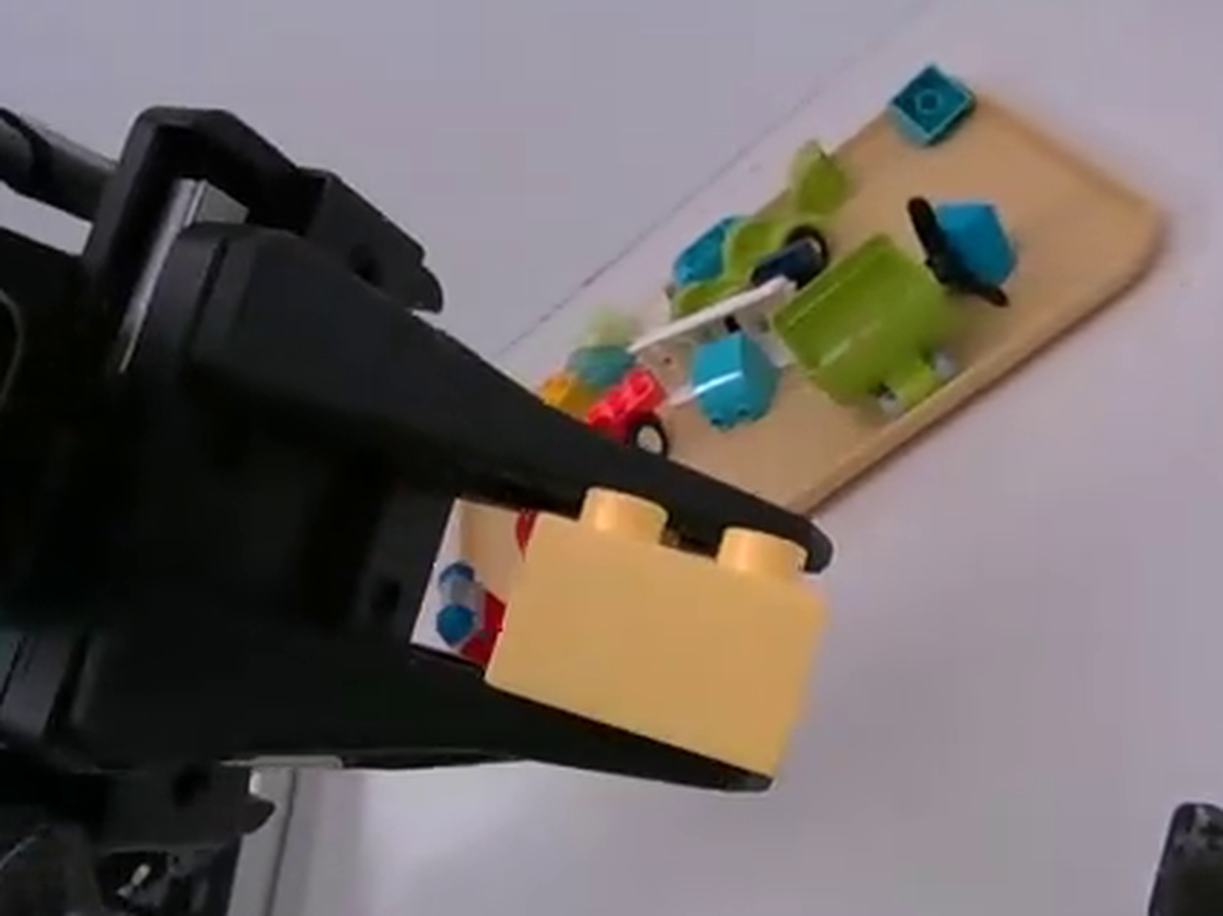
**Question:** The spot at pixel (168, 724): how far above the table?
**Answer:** approx. 0.238 m

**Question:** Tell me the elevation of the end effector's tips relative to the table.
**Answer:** approx. 0.218 m

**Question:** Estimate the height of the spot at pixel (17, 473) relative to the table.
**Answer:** approx. 0.266 m

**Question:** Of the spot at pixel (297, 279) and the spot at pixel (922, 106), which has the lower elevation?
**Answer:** the spot at pixel (922, 106)

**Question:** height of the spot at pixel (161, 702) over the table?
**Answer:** approx. 0.240 m

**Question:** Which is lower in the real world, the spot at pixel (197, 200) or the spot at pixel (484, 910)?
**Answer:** the spot at pixel (484, 910)

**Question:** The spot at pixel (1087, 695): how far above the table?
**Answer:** approx. 0.000 m

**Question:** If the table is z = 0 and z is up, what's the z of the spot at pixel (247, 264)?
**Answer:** approx. 0.264 m

